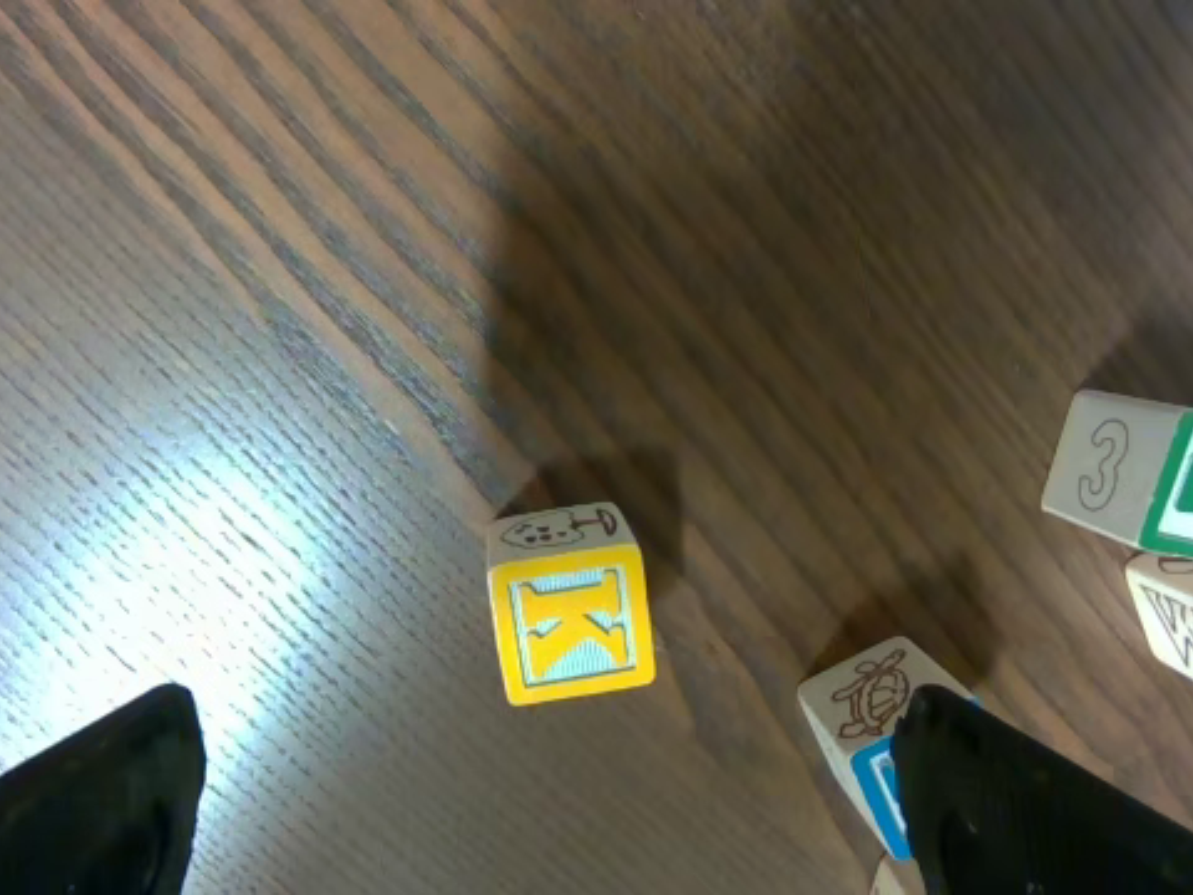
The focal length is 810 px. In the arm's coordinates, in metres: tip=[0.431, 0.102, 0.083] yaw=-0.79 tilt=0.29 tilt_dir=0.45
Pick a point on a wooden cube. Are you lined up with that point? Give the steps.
Wooden cube: at (567, 580)
Going straight down, the gripper lands at: (507, 570)
Offset right in the picture: about 0.011 m
Offset up in the picture: about -0.002 m
Picture right, in the arm's axes = (cos(yaw), sin(yaw)) = (cos(-0.79), sin(-0.79)) = (0.704, -0.710)
Picture up, in the arm's axes = (-sin(yaw), cos(yaw)) = (0.710, 0.704)
Move = offset right * picture right + offset up * picture up = 0.011 * (0.704, -0.710) + (-0.002) * (0.710, 0.704) = (0.006, -0.009) m
Goal = tip + move = (0.431, 0.102) + (0.006, -0.009) = (0.437, 0.093) m
Distance to move = sqrt(0.006^2 + (-0.009)^2) = 0.011 m
Lined up (within 0.02 m)? 0.011 < 0.02, so yes
